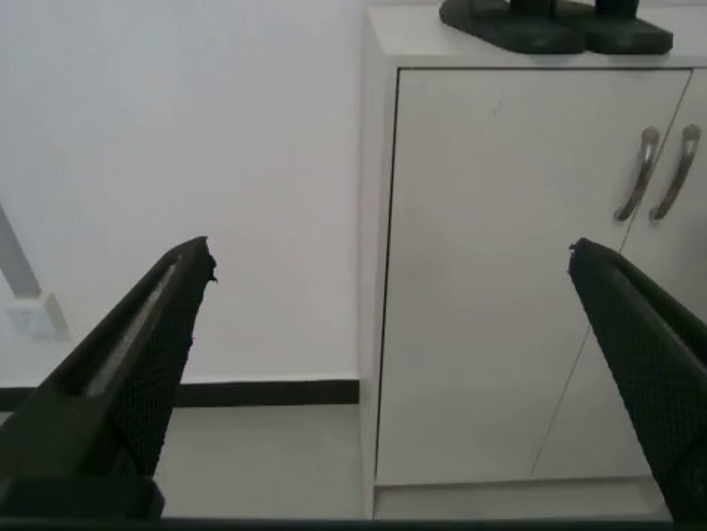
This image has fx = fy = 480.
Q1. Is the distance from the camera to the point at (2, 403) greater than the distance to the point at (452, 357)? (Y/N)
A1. Y.

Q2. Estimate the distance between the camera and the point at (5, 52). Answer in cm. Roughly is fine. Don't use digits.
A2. Fifty-two centimetres.

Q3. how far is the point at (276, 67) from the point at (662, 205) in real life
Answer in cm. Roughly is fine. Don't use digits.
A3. Forty-one centimetres.

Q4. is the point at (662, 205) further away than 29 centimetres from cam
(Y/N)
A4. Y.

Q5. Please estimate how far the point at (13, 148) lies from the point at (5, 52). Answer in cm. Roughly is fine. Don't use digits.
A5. Eleven centimetres.

